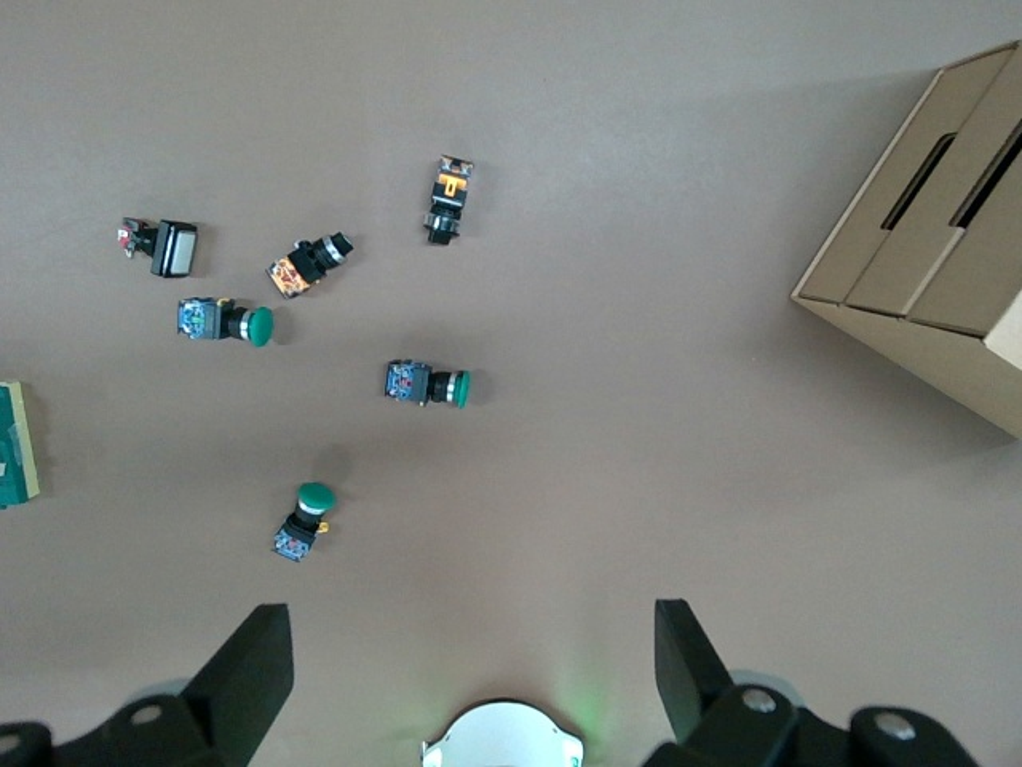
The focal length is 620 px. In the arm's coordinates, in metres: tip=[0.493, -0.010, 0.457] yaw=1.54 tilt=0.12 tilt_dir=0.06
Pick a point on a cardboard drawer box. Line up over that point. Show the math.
Cardboard drawer box: at (917, 270)
Spot straight below the gripper: (494, 338)
Gap right in the image ~ 0.317 m
Gap up in the image ~ 0.071 m
Image right, in the arm's axes = (cos(yaw), sin(yaw)) = (cos(1.54), sin(1.54)) = (0.031, 1.000)
Image up, in the arm's axes = (-sin(yaw), cos(yaw)) = (-1.000, 0.031)
Move = gap right * image right + gap up * image up = 0.317 * (0.031, 1.000) + 0.071 * (-1.000, 0.031) = (-0.061, 0.319) m
Goal = tip + move = (0.493, -0.010) + (-0.061, 0.319) = (0.432, 0.309) m
Distance to move = sqrt((-0.061)**2 + 0.319**2) = 0.325 m
Lined up before moving (within 0.02 m)? 0.325 >= 0.02, so no
